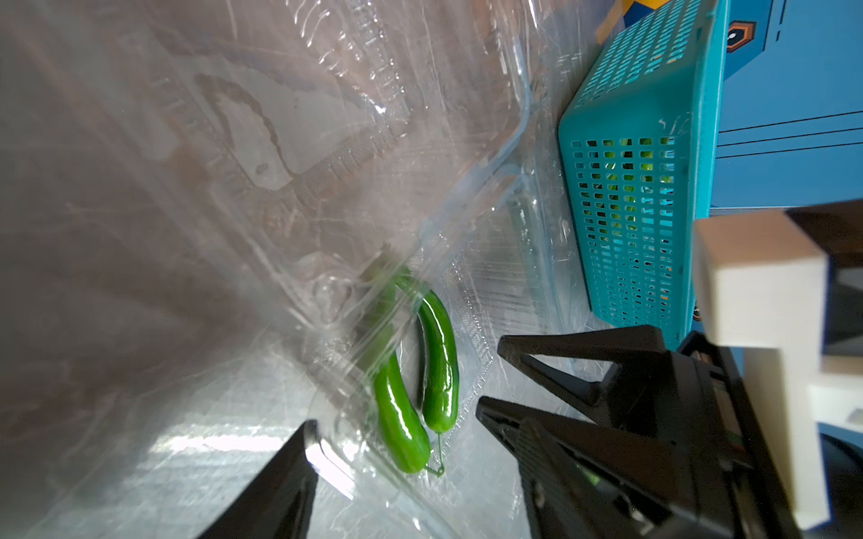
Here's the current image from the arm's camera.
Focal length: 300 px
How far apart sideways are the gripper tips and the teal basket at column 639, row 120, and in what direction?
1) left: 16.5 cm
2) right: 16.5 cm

2

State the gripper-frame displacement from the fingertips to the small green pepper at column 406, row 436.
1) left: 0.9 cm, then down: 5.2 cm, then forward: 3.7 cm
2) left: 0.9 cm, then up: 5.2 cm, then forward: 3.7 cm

1

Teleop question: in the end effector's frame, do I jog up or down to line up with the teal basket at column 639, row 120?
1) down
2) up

2

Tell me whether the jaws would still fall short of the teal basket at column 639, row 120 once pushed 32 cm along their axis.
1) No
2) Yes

1

